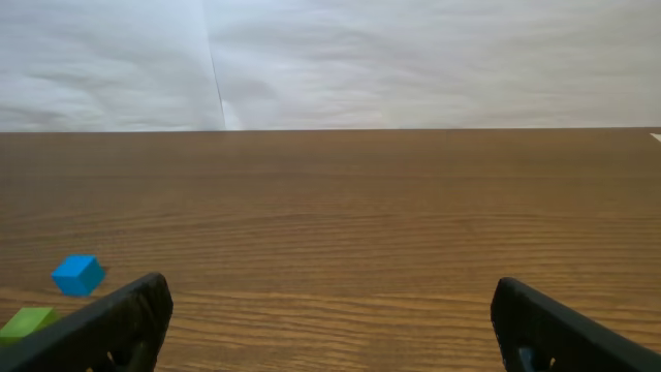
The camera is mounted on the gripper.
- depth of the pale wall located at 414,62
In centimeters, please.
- 56cm
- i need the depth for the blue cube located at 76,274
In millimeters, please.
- 309mm
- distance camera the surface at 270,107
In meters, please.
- 0.62m
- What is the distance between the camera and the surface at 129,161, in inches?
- 22in
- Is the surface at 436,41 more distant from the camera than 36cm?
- yes
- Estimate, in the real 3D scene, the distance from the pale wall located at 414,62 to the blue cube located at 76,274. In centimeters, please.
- 54cm
